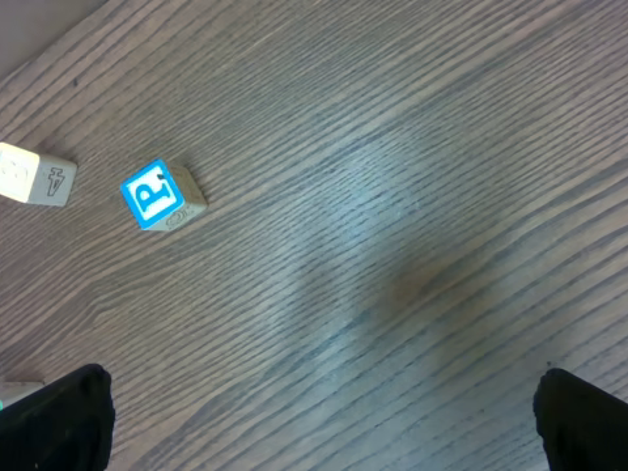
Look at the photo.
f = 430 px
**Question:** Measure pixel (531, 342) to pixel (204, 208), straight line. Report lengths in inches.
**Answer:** Approx. 8 inches

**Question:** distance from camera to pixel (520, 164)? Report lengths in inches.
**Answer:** Approx. 9 inches

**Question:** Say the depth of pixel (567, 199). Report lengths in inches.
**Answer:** Approx. 9 inches

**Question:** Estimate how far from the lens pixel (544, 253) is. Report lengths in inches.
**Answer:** Approx. 9 inches

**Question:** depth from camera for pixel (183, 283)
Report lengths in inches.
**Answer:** Approx. 10 inches

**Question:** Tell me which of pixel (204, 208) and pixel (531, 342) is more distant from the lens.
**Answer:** Pixel (204, 208)

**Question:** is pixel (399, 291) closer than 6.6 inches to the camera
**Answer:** No

